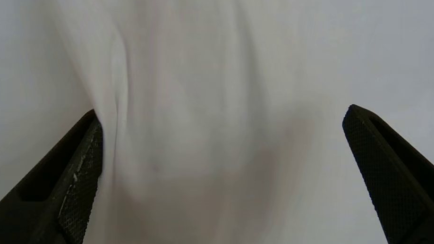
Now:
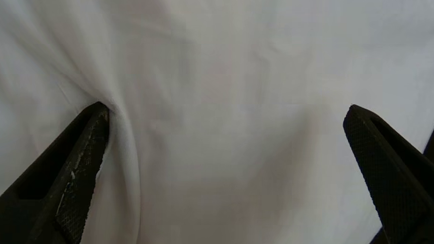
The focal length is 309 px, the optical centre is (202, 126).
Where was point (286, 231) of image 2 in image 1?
[360, 234]
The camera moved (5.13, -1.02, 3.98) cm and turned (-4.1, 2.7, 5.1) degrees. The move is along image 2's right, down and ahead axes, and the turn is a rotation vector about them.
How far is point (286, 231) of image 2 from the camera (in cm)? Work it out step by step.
In image 1: (360, 234)
Lens distortion: small
With the camera's turn undone = (360, 234) rotated by (4.1, -2.7, -5.1) degrees = (347, 195)
Parallax in x = 347 - 286 = 61 px
Pixels from centre = 347 - 202 = 145 px
Depth = (focal length · move right - pixels from centre · move ahead) / parallax = (309 · 5.13 - 145 · 3.98) / 61 = (1585.17 - 577.1) / 61 = 1008.07 / 61 = 16.5 cm
